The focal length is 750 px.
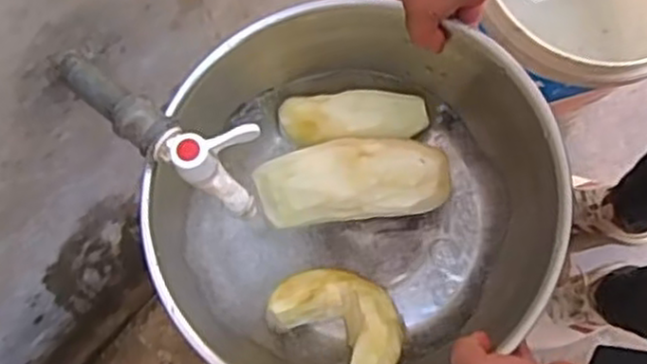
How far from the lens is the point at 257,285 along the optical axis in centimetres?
59.8

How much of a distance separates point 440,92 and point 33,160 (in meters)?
0.335

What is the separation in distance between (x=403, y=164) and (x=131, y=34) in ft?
0.782

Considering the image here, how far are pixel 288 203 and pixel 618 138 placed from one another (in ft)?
2.485

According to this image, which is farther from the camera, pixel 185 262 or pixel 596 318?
pixel 596 318

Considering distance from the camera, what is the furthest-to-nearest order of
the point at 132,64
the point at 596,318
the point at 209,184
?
the point at 596,318 > the point at 132,64 > the point at 209,184

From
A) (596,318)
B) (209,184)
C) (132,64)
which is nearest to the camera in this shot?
(209,184)

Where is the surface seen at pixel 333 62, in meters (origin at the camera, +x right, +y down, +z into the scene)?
(0.008, -0.098, 0.618)

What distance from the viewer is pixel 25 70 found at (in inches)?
20.45

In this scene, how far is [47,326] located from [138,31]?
0.431 meters

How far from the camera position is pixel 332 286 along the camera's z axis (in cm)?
58.0

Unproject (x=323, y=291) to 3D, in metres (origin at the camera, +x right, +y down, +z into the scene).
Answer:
(0.000, 0.085, 0.579)

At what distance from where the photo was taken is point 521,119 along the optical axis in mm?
631

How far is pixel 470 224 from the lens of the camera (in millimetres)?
612

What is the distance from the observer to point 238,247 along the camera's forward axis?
60.4cm

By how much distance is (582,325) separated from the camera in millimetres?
1062

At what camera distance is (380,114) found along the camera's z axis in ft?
1.985

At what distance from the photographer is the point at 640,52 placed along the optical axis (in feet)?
3.302

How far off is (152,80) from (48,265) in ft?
0.749

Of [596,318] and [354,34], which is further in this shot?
[596,318]

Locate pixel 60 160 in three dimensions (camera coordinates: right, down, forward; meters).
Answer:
(-0.222, -0.018, 0.639)

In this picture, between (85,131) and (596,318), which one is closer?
(85,131)

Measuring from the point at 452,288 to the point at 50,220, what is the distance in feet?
1.226
